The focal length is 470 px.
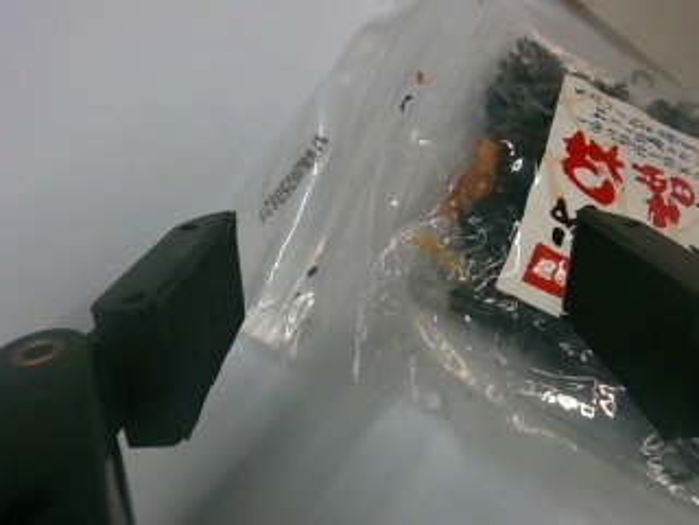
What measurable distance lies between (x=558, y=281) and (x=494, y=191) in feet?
0.11

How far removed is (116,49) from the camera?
15.3cm

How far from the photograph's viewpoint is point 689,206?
0.15m

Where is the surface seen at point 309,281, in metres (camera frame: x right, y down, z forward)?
(-0.011, 0.005, 0.132)

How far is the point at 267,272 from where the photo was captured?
13.2cm

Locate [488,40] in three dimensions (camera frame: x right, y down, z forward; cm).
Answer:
(5.5, -8.8, 18.3)

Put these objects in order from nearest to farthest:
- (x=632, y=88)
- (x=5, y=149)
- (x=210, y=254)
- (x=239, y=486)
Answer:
1. (x=210, y=254)
2. (x=239, y=486)
3. (x=5, y=149)
4. (x=632, y=88)

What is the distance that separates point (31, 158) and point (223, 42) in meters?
0.07

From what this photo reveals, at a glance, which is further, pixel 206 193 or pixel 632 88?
pixel 632 88

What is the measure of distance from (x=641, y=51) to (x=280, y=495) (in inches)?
9.25

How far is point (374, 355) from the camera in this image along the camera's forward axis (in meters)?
0.13

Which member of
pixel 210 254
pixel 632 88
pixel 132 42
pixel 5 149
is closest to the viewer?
pixel 210 254

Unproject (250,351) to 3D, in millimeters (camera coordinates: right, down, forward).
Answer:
(-25, 23, 124)

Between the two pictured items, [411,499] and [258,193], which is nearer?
[411,499]

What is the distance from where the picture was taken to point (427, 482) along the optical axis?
12.0 cm

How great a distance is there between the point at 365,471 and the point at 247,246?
0.222ft

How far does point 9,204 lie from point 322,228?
3.17 inches

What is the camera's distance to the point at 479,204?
139 millimetres

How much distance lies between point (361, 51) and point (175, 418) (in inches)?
5.82

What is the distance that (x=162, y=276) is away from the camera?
0.08m

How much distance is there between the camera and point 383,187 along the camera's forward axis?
0.14 m

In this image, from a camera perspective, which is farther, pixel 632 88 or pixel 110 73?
pixel 632 88

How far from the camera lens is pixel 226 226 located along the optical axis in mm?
97
